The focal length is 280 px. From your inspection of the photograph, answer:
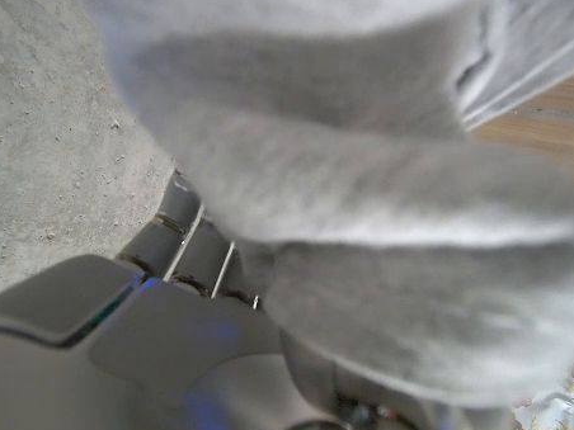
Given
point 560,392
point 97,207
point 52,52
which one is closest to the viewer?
point 52,52

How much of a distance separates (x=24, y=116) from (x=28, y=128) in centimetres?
1.1

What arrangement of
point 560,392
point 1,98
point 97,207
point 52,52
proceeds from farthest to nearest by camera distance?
1. point 560,392
2. point 97,207
3. point 52,52
4. point 1,98

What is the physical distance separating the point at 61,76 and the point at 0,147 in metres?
0.088

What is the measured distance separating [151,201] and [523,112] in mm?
508

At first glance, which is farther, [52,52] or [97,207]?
[97,207]

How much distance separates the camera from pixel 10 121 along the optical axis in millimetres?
251

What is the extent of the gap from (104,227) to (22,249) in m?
0.093

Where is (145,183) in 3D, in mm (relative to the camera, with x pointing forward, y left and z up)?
(412, 213, 43)

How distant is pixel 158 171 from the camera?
43.2 cm

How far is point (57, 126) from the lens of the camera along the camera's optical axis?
288 millimetres

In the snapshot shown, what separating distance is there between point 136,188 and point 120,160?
46 millimetres

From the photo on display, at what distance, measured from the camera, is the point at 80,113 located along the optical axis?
1.008ft

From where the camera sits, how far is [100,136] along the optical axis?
13.16 inches

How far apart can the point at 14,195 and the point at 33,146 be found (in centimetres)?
4.9

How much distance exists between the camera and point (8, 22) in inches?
9.37

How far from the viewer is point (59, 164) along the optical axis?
0.970 ft

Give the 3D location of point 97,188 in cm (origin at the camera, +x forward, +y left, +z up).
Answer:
(34.2, 23.9, 3.0)

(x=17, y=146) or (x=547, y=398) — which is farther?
(x=547, y=398)

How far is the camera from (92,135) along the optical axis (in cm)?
32.4

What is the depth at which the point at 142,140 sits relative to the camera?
1.289 ft

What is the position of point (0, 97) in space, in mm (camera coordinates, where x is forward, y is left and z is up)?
(241, 255, 97)

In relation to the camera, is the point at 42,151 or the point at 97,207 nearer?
the point at 42,151
